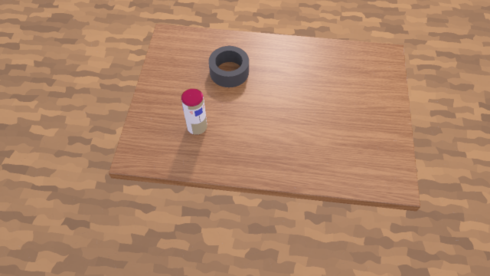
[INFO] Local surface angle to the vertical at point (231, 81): 0 deg
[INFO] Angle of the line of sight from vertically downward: 32 deg
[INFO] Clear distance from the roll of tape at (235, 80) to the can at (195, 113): 5 in
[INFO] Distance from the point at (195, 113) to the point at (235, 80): 8 in
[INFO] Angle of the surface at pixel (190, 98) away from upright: 90 deg
